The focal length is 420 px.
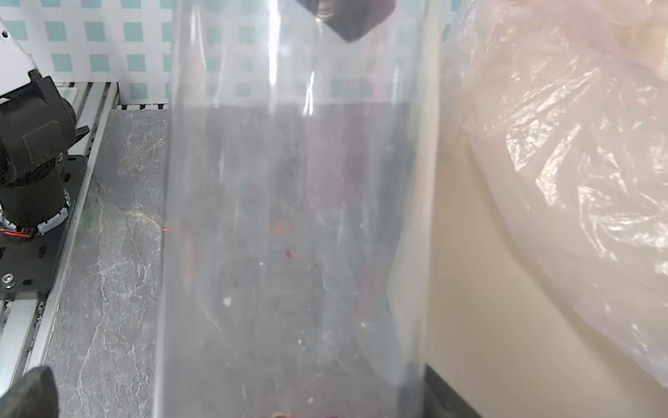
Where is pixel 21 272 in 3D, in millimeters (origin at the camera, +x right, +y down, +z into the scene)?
(-294, 59, 346)

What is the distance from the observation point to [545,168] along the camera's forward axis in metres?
0.197

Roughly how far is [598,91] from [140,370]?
1.103 feet

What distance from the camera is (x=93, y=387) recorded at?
1.007 ft

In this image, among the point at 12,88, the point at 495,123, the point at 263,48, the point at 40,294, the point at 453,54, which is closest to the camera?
the point at 263,48

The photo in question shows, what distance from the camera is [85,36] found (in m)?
0.567

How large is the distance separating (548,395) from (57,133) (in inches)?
15.24

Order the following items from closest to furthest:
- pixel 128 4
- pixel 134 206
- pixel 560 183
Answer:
pixel 560 183, pixel 134 206, pixel 128 4

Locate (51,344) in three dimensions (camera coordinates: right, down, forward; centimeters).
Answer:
(-23.6, 10.8, 31.9)

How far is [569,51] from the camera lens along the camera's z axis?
0.209 meters

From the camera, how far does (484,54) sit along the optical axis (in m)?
0.241

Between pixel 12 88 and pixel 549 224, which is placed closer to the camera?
pixel 549 224

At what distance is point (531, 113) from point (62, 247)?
410mm

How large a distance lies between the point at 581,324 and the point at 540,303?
0.020m

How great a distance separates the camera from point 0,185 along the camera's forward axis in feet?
1.024

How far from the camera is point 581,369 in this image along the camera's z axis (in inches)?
9.80

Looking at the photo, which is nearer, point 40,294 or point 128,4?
point 40,294

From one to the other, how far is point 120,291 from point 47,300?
0.066 m

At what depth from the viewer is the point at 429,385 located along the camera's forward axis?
0.098 metres

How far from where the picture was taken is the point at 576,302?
200 millimetres

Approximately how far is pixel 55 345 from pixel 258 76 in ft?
1.114

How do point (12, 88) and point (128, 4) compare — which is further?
point (128, 4)

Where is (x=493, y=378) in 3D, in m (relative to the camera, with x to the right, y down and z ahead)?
(0.093, 0.096, 0.305)
